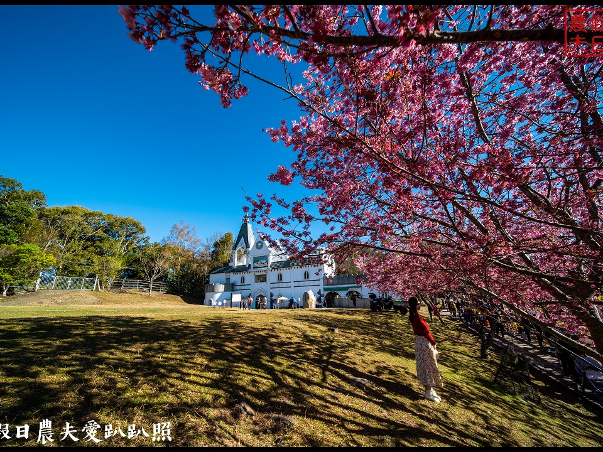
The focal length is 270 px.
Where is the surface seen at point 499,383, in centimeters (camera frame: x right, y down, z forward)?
(571, 455, 786)

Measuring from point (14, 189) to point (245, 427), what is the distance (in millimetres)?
42832

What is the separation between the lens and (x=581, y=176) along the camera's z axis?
152 inches

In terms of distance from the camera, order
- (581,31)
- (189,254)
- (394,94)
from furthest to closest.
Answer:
(189,254), (394,94), (581,31)

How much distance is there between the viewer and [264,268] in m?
37.1

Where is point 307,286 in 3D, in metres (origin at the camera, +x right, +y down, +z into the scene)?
(0.75, 7.51, 33.60)

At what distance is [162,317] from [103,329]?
3.42 meters

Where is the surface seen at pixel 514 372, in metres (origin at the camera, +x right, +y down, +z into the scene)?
(6.39, 4.39, 8.15)

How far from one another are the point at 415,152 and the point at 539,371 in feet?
34.4

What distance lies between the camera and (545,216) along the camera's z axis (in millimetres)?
4467

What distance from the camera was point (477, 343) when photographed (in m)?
13.9

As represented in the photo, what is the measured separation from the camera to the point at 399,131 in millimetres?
3993

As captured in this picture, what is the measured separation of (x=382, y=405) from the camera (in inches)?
198

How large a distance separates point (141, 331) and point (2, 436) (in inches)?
163

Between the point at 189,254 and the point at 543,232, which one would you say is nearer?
the point at 543,232

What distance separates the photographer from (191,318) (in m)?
9.89

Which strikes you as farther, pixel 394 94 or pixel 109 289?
pixel 109 289

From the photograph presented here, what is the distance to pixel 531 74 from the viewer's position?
447cm

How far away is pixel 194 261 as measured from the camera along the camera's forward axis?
139 ft

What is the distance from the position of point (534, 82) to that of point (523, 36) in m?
2.93

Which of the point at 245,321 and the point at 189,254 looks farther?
the point at 189,254

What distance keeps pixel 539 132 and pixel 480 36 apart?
2.82m

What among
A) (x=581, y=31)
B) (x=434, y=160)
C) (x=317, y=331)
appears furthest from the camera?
(x=317, y=331)
